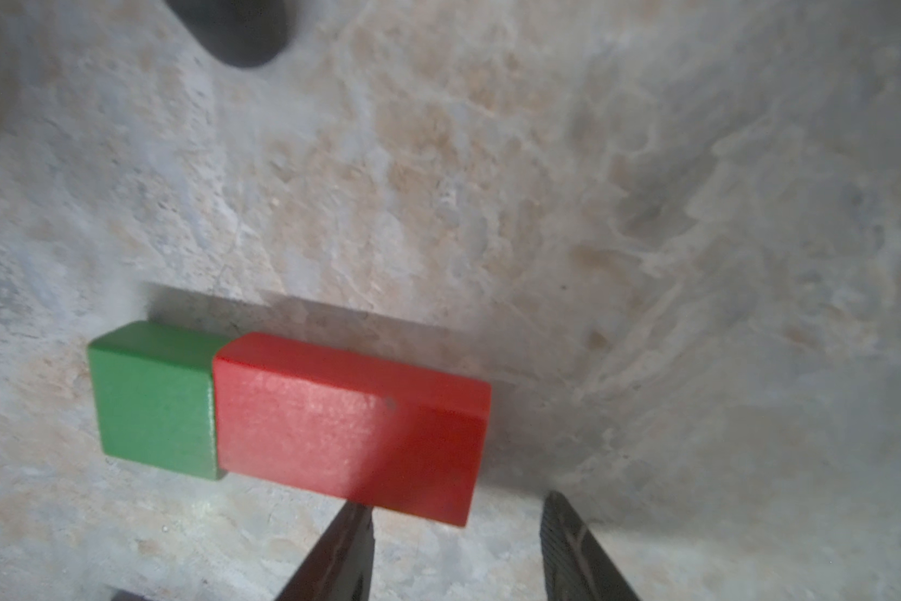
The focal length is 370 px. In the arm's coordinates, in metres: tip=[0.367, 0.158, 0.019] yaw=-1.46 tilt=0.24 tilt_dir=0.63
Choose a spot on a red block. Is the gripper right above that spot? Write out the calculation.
Red block: at (337, 422)
Going straight down, the gripper lands at: (457, 505)
Gap right in the image ≈ -0.025 m
Gap up in the image ≈ 0.027 m
Image right, in the arm's axes = (cos(yaw), sin(yaw)) = (cos(-1.46), sin(-1.46)) = (0.111, -0.994)
Image up, in the arm's axes = (-sin(yaw), cos(yaw)) = (0.994, 0.111)
Move = gap right × image right + gap up × image up = -0.025 × (0.111, -0.994) + 0.027 × (0.994, 0.111) = (0.024, 0.028) m
Goal = tip + move = (0.367, 0.158) + (0.024, 0.028) = (0.391, 0.186) m
Length of the move = √(0.024² + 0.028²) = 0.037 m
Lined up (within 0.02 m)? 0.037 ≥ 0.02, so no
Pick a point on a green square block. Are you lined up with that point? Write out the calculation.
Green square block: at (149, 361)
Going straight down, the gripper lands at: (457, 505)
Gap right in the image ≈ -0.069 m
Gap up in the image ≈ 0.039 m
Image right, in the arm's axes = (cos(yaw), sin(yaw)) = (cos(-1.46), sin(-1.46)) = (0.111, -0.994)
Image up, in the arm's axes = (-sin(yaw), cos(yaw)) = (0.994, 0.111)
Move = gap right × image right + gap up × image up = -0.069 × (0.111, -0.994) + 0.039 × (0.994, 0.111) = (0.031, 0.073) m
Goal = tip + move = (0.367, 0.158) + (0.031, 0.073) = (0.398, 0.231) m
Length of the move = √(0.031² + 0.073²) = 0.079 m
Lined up (within 0.02 m)? 0.079 ≥ 0.02, so no
